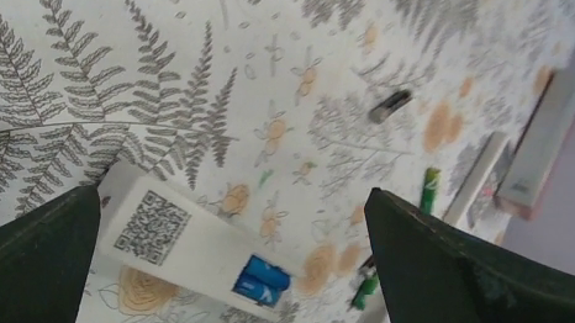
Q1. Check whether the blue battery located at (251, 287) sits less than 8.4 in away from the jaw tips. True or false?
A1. True

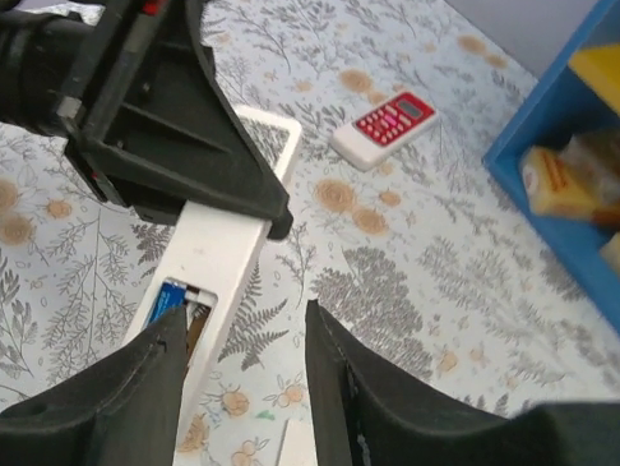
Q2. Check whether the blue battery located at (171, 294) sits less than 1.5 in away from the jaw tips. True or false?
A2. False

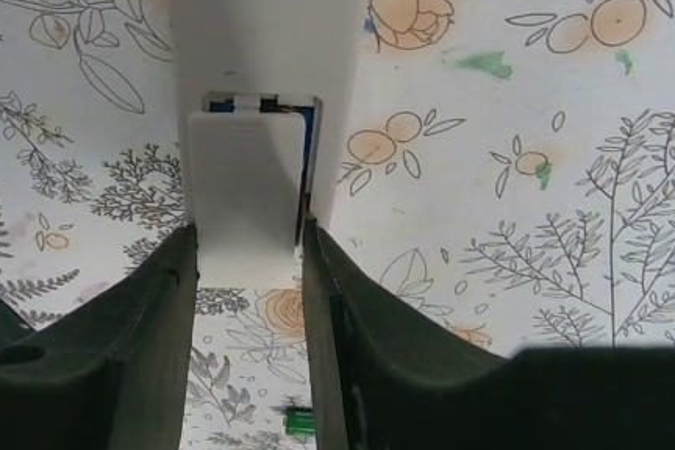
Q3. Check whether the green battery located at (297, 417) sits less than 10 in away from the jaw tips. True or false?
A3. True

